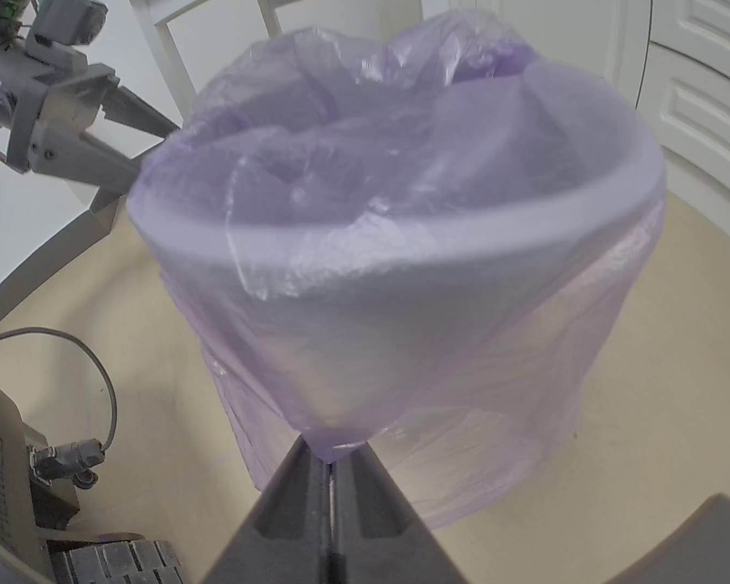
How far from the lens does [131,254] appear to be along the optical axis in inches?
19.05

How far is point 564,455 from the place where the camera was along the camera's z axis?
8.08 inches

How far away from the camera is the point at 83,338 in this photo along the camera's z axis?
0.351 m

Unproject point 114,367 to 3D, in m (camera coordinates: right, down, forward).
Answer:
(-0.362, 0.116, 0.308)

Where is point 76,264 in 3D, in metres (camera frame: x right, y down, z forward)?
(-0.780, -0.070, 0.525)

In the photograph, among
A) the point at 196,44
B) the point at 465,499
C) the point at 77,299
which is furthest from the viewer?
the point at 196,44

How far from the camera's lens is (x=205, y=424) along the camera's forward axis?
0.841 ft

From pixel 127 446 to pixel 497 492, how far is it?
39.5 centimetres

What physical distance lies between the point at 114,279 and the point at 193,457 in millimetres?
442

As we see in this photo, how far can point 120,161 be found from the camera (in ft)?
0.329

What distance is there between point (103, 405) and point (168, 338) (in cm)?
14.0

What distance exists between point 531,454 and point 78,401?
570mm

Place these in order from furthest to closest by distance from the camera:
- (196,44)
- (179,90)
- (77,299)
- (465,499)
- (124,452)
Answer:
1. (196,44)
2. (77,299)
3. (179,90)
4. (124,452)
5. (465,499)

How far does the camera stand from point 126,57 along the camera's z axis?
497mm

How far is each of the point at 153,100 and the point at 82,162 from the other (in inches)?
37.52

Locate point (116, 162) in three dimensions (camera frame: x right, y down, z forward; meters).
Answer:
(-0.122, -0.065, 0.099)

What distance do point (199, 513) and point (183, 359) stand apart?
18.6 centimetres

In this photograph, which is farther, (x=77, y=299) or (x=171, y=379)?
(x=77, y=299)

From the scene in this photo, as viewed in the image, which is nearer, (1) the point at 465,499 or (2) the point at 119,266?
(1) the point at 465,499

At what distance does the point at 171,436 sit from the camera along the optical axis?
0.248 m

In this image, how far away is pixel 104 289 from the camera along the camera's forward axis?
0.425m

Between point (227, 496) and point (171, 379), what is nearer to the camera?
point (227, 496)

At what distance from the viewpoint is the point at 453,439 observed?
8.54 inches
